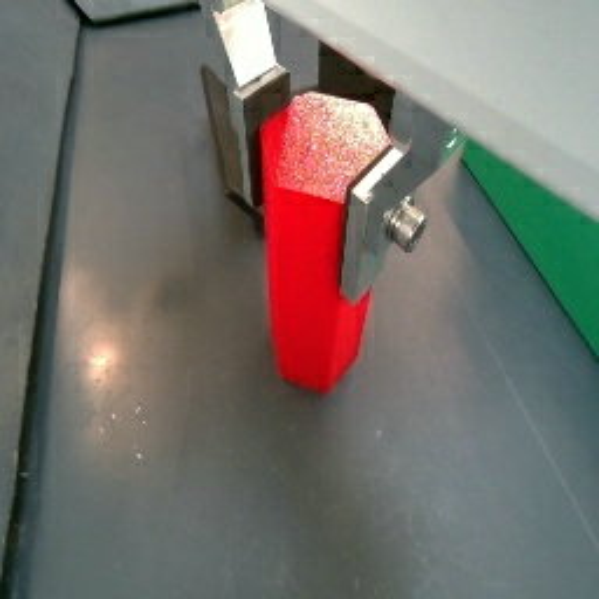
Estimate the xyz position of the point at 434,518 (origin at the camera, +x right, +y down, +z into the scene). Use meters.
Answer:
(0.065, 0.075, 0.166)

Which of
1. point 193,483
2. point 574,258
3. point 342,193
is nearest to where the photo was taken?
point 342,193

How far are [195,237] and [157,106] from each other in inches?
5.40

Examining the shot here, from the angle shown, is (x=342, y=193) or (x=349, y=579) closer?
(x=342, y=193)

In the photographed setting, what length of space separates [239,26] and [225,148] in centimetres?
12.1

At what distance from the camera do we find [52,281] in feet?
0.775

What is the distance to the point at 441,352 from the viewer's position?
0.674 ft

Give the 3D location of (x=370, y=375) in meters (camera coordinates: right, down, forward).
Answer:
(0.043, 0.031, 0.200)

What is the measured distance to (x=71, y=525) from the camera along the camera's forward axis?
0.168 metres

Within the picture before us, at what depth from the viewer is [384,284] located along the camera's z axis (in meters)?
0.229

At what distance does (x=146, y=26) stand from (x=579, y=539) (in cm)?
48.8

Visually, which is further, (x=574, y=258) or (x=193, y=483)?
(x=574, y=258)

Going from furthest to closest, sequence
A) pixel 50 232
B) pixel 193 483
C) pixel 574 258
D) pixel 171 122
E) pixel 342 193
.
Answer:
pixel 171 122, pixel 50 232, pixel 574 258, pixel 193 483, pixel 342 193

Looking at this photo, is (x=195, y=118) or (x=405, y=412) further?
(x=195, y=118)

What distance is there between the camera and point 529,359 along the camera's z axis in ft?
0.662

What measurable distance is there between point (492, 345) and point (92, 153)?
314 millimetres

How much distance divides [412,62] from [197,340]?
0.560ft

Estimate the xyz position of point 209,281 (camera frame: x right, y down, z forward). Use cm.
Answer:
(-5.3, -0.8, 23.3)

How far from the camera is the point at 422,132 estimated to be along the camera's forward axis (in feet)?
0.320

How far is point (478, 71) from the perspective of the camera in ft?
0.208

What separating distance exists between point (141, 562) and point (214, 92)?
232 mm

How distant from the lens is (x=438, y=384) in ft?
0.645

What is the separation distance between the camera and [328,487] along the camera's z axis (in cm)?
17.3
